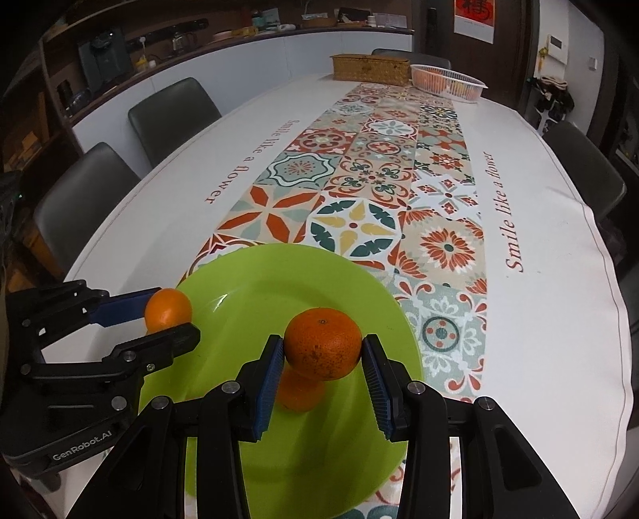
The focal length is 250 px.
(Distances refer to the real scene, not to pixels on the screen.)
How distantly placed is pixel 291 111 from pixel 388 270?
46.5 cm

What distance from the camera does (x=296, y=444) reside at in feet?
0.445

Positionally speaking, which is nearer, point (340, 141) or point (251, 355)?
point (251, 355)

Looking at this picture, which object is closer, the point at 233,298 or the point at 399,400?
the point at 399,400

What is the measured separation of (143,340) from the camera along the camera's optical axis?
0.095m

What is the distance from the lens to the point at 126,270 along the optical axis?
0.245m

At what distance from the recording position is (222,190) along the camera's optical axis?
30.7cm

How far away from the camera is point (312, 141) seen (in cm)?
36.2

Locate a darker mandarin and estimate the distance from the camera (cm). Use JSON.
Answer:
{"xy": [324, 343], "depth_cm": 11.0}

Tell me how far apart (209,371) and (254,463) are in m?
0.080

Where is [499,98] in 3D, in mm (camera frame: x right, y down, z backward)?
(1474, -1479, -1253)

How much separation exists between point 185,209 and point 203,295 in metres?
0.172

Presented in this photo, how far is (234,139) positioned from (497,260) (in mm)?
480

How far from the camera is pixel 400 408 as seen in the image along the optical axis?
0.232 feet

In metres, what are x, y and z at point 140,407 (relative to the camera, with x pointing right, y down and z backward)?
(-0.145, 0.105, -0.134)

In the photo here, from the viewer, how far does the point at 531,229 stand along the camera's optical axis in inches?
9.02

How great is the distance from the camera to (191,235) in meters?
0.263

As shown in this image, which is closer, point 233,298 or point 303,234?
point 233,298
